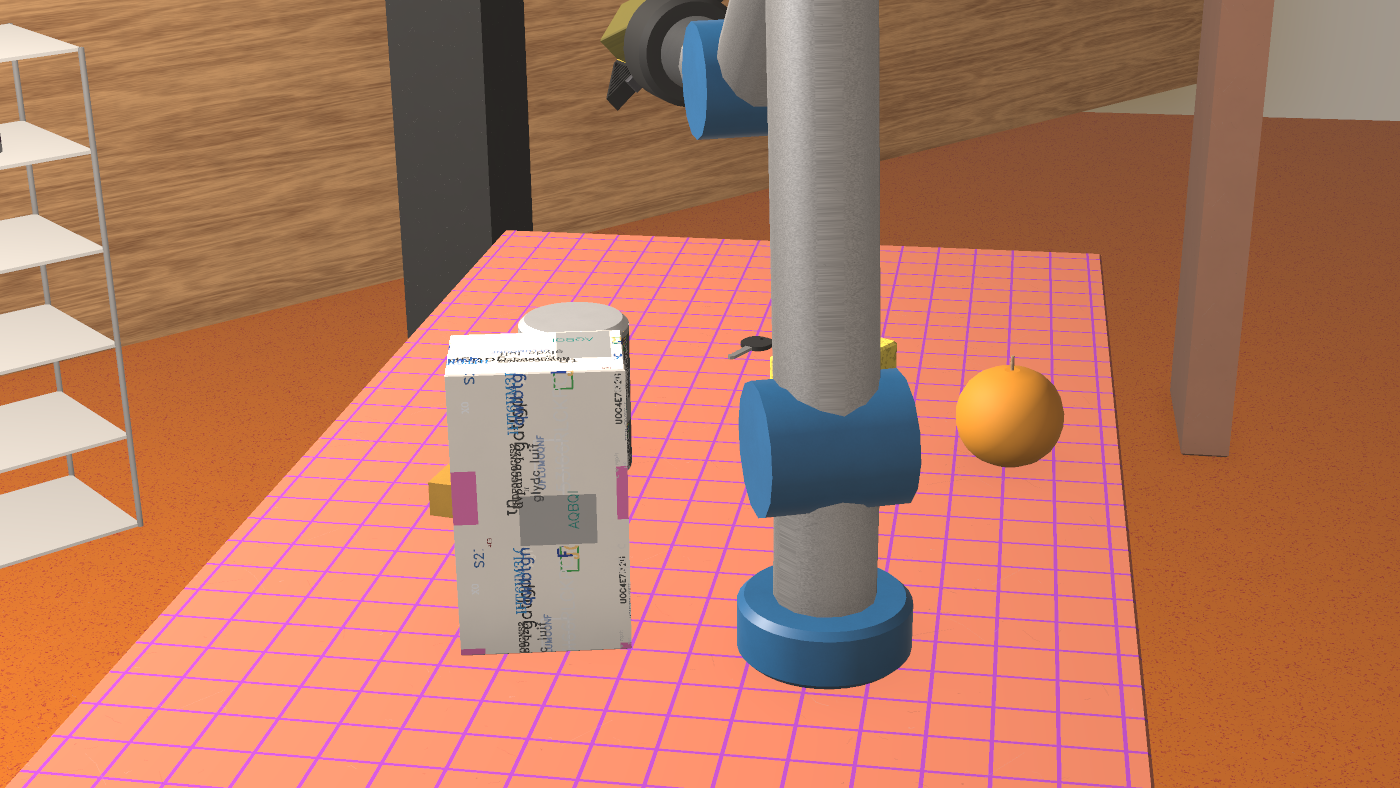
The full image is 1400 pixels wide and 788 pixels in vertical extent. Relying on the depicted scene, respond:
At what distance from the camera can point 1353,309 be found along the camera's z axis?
400.0cm

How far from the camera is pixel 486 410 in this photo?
1030 millimetres

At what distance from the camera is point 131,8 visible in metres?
3.668

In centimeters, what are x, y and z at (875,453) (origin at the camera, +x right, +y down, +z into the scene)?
(9.2, 3.1, 100.9)

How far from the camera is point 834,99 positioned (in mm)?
964

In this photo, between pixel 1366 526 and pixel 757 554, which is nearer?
pixel 757 554

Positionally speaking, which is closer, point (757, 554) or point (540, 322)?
point (757, 554)

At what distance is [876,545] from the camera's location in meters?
1.056

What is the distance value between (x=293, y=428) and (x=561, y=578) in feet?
8.060

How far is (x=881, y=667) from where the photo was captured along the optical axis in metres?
1.047

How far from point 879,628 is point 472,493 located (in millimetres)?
232

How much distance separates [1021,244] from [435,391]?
3.145m

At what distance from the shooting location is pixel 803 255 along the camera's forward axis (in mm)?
988

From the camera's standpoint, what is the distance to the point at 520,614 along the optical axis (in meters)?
1.076

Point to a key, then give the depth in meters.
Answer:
(752,346), 1.543 meters

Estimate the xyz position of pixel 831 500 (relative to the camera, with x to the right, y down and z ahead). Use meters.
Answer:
(0.069, 0.056, 1.019)
